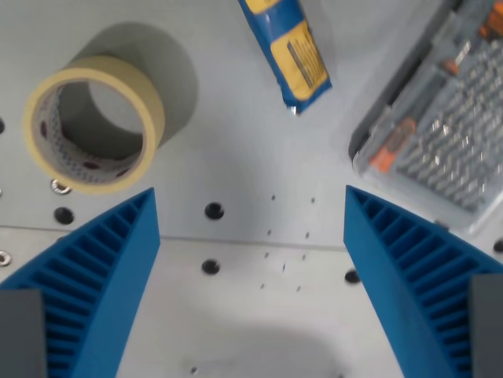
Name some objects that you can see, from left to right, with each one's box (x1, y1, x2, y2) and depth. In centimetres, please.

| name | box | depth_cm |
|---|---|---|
| silver metal washer | [0, 250, 12, 267] | 45.4 |
| beige masking tape roll | [23, 57, 165, 194] | 36.5 |
| silver metal washer | [50, 180, 72, 195] | 42.3 |
| blue yellow snack bar | [238, 0, 332, 114] | 34.0 |
| clear plastic case | [354, 0, 503, 232] | 38.9 |

